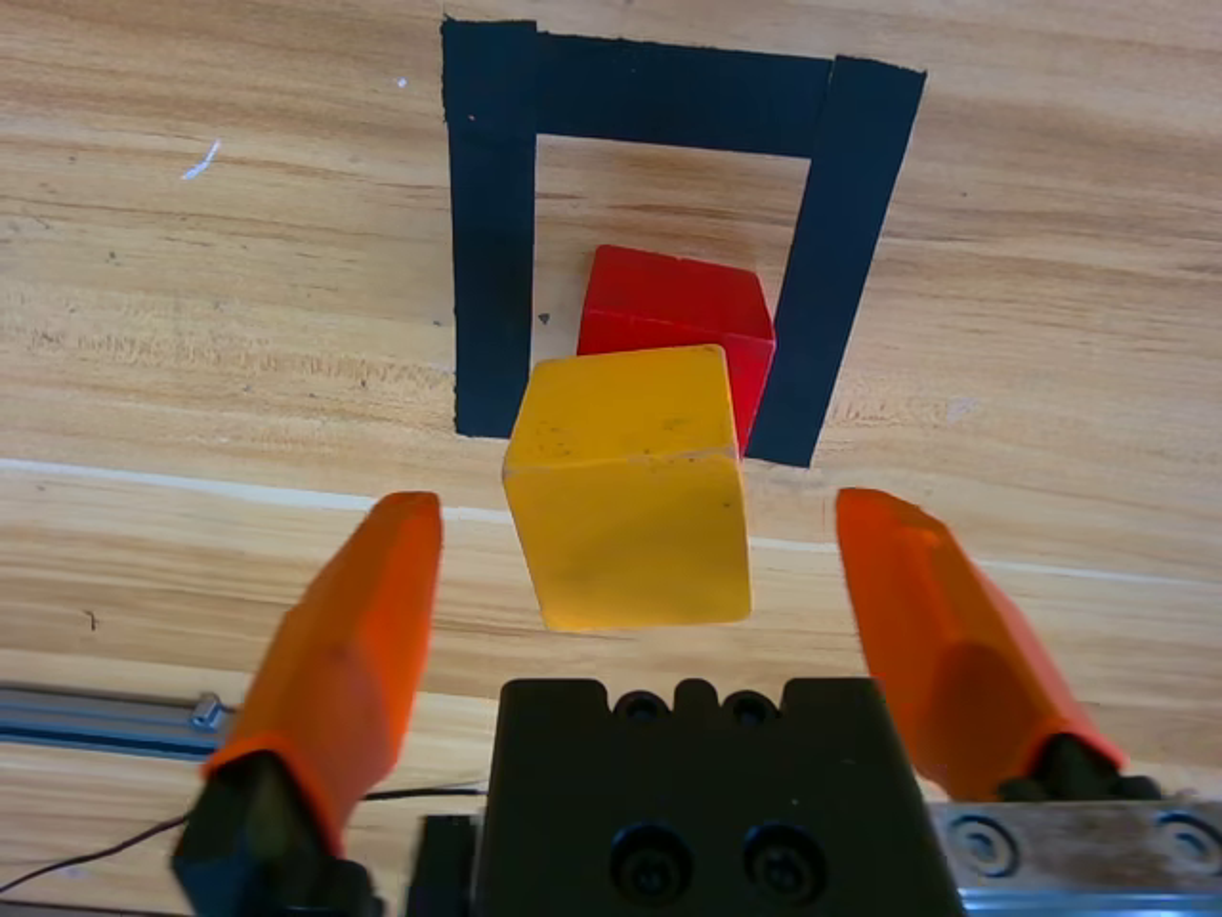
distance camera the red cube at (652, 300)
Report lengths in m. Estimated at 0.157 m.
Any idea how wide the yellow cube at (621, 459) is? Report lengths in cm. Roughly 3.9 cm.
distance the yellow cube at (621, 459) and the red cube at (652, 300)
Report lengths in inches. It's about 2.0 in.
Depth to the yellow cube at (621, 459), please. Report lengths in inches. About 4.8 in.
